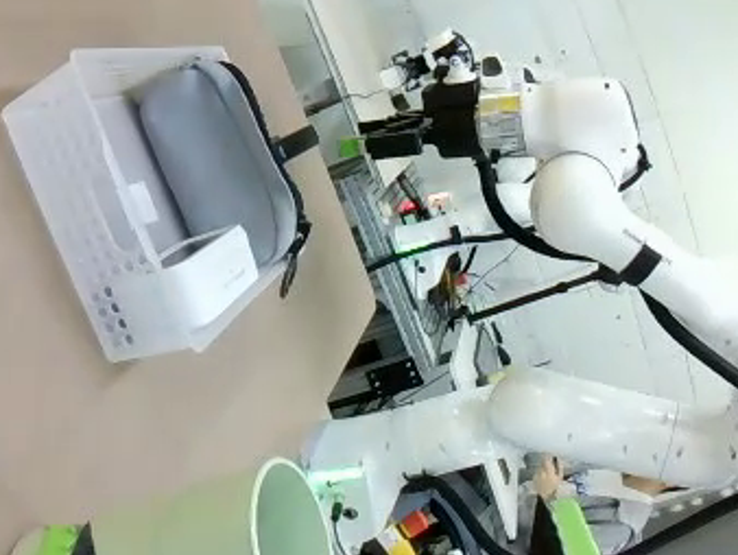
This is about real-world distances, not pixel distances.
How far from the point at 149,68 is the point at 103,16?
0.378 ft

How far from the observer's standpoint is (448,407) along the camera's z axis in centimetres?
109.6

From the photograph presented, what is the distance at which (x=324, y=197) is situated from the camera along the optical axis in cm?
117.1

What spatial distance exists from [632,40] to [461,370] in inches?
72.87

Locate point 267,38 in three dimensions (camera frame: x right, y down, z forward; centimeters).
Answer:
(-14.8, -36.6, 116.2)

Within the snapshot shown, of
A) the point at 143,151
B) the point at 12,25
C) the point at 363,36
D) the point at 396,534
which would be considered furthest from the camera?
the point at 363,36

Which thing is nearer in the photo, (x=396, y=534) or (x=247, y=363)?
(x=247, y=363)

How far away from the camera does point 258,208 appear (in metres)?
0.684

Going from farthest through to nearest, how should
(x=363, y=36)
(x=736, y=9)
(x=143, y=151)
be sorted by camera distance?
(x=736, y=9) → (x=363, y=36) → (x=143, y=151)

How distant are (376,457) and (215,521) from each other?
773 mm

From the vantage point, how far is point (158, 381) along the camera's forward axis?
583mm

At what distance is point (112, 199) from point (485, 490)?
2.000 m

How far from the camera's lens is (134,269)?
0.503 m

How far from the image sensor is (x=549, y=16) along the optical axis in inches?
134.10

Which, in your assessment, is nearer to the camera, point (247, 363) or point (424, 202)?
point (247, 363)

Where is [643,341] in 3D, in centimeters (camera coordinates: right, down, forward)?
(141.8, 31.6, 390.7)

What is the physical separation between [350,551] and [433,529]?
12.99 inches

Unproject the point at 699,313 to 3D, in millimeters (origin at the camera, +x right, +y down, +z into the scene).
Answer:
(342, 34, 769)

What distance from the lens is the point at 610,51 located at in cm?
338.4

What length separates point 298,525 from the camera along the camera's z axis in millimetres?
398

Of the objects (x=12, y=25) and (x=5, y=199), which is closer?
(x=5, y=199)

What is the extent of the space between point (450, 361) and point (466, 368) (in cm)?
7.7

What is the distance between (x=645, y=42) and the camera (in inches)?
131.23
